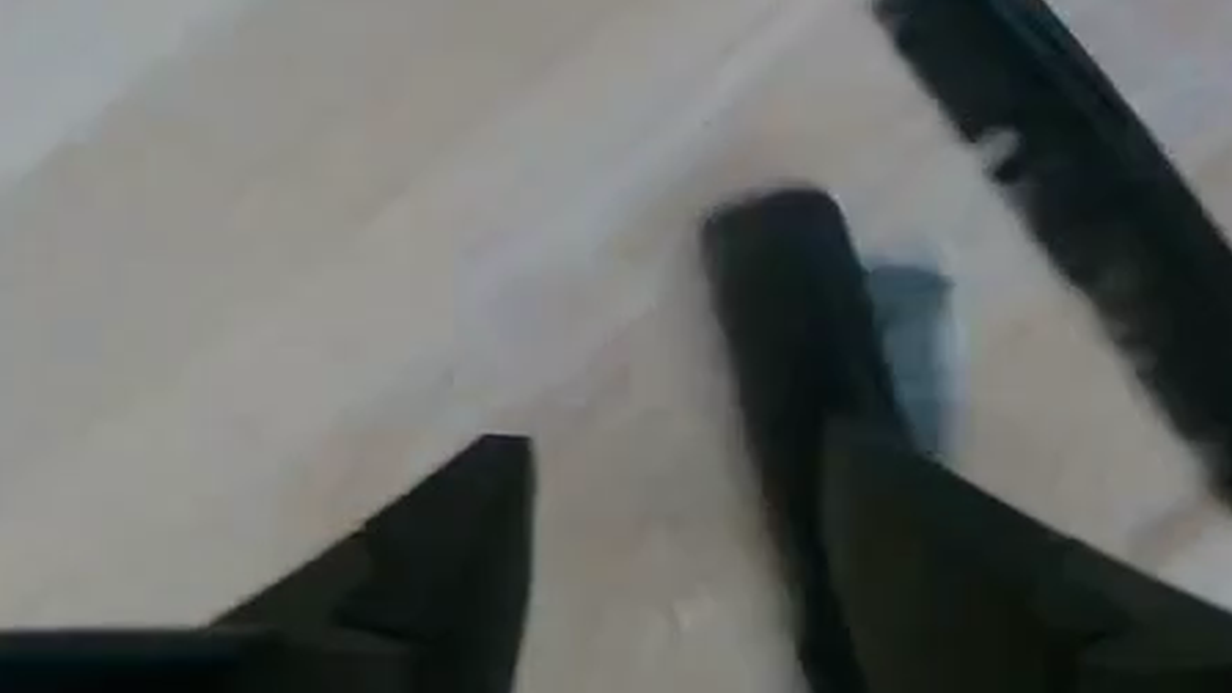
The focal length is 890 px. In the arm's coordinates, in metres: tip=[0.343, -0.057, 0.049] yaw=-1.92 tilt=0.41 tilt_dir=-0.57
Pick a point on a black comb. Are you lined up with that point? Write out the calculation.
Black comb: pixel (1029, 97)
Going straight down, the gripper lands at: (618, 412)
Gap right in the image ~ 0.082 m
Gap up in the image ~ 0.062 m
Image right, in the arm's axes = (cos(yaw), sin(yaw)) = (cos(-1.92), sin(-1.92)) = (-0.342, -0.940)
Image up, in the arm's axes = (-sin(yaw), cos(yaw)) = (0.940, -0.342)
Move = gap right * image right + gap up * image up = 0.082 * (-0.342, -0.940) + 0.062 * (0.940, -0.342) = (0.030, -0.098) m
Goal = tip + move = (0.343, -0.057) + (0.030, -0.098) = (0.373, -0.155) m
Length of the move = sqrt(0.030**2 + (-0.098)**2) = 0.102 m
Lined up (within 0.02 m)? 0.102 >= 0.02, so no
